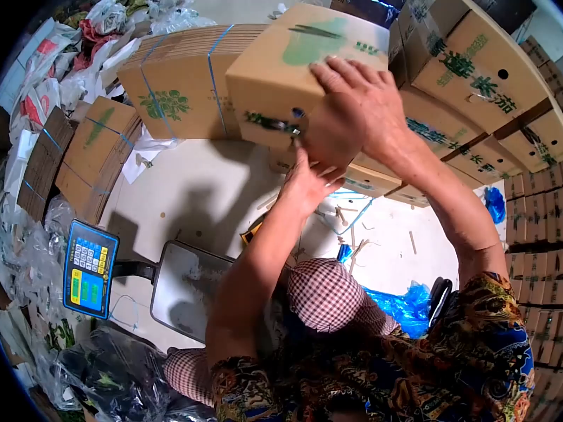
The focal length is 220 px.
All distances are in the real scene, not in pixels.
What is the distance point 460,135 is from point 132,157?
111.0cm

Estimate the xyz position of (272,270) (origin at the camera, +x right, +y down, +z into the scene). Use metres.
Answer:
(-0.015, 0.087, 0.310)

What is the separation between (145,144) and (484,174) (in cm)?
120.5

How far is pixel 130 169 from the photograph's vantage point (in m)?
0.751

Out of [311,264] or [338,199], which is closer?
[311,264]

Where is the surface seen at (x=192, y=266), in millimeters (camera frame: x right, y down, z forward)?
(-283, 173, 627)

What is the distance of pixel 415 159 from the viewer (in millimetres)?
202

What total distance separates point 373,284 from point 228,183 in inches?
26.04

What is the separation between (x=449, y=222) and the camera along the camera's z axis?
0.738 ft

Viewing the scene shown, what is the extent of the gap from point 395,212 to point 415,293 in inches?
13.62

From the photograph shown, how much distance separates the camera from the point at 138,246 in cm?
70.3

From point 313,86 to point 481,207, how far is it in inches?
10.82

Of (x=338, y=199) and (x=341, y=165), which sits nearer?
(x=341, y=165)

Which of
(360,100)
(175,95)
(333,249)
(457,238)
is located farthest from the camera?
(333,249)

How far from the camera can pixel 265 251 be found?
1.012ft

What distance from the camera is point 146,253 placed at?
0.690 metres

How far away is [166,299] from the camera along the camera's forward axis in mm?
601

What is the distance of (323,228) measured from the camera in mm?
751

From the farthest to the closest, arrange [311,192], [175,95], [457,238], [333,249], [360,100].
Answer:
[333,249] → [175,95] → [311,192] → [457,238] → [360,100]

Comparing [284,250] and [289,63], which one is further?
[284,250]

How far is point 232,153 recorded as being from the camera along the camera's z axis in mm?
800

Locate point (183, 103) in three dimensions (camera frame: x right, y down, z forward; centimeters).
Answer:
(-33.1, -35.1, 59.5)

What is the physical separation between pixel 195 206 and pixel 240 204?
6.87 inches
